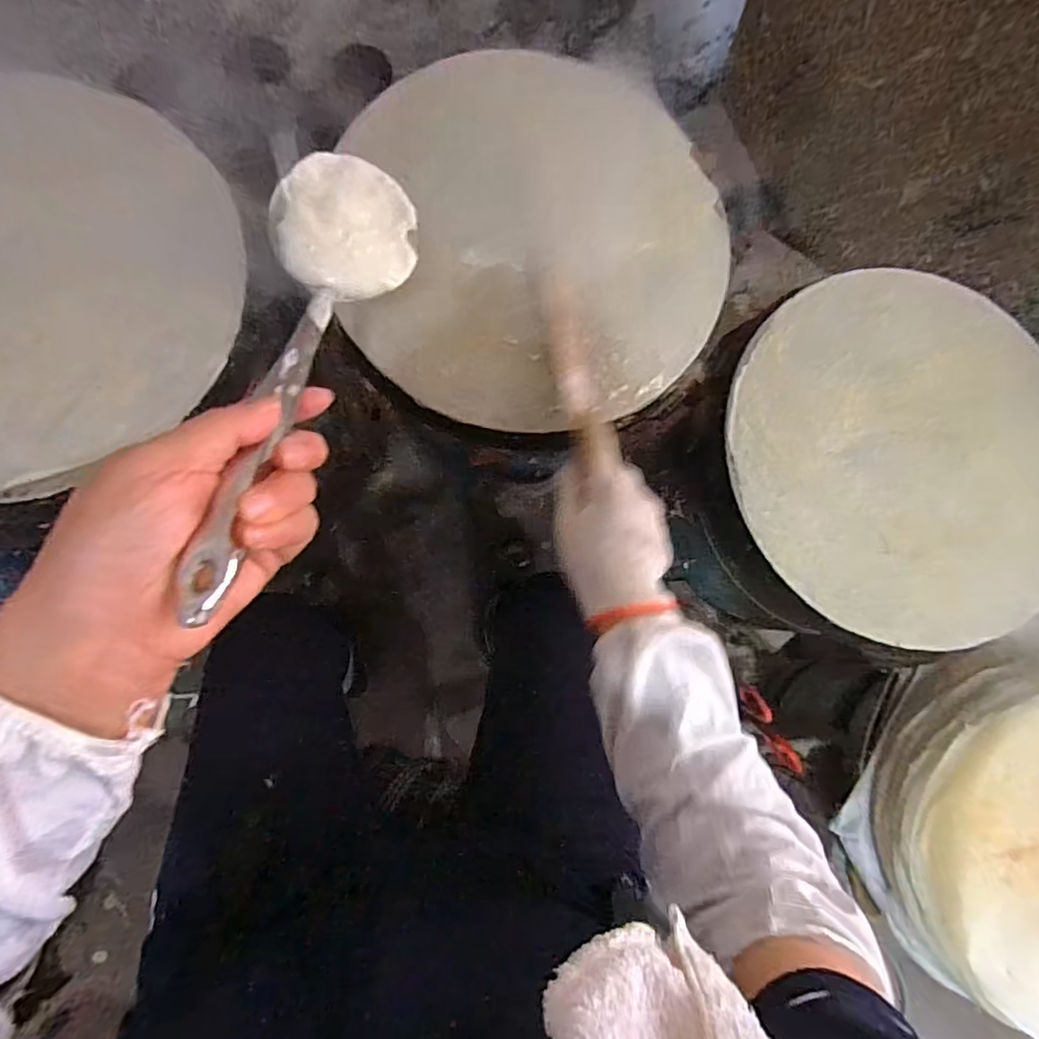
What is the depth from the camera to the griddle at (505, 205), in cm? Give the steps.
Opposite edges: (337, 309), (720, 309)
Real span across the line of sight ≈ 36.2 cm
Span in the image = 720 − 337 = 383 px
Focal length ≈ 560 px
Depth = focal length × real span / span in the image = 560 × 36.2 / 383 = 52.9 cm
